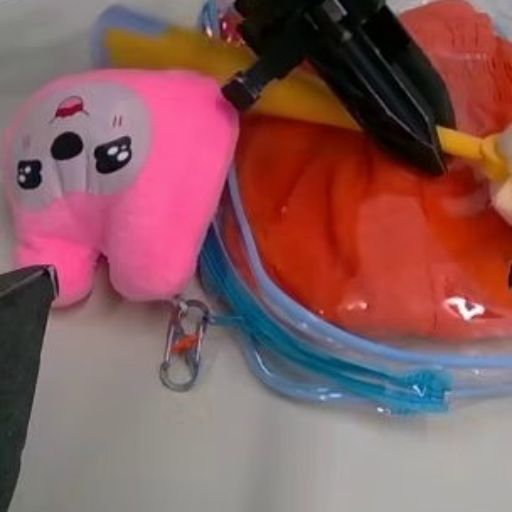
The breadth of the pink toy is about 8.2 centimetres.
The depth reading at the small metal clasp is 24.2 centimetres.
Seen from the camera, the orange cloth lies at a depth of 24.8 centimetres.
